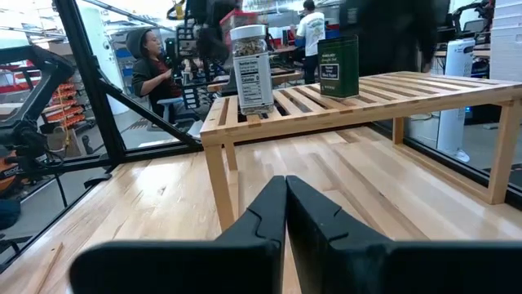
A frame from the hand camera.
Question: What is the two-direction offset between the gripper axis and the jar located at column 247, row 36? Report lengths in metres. Positive means left and up.
Answer: 0.028, 0.068

Question: Estimate how much forward motion is left before the fingertips draw level with the jar. Report lengths in metres.
Answer: 0.265

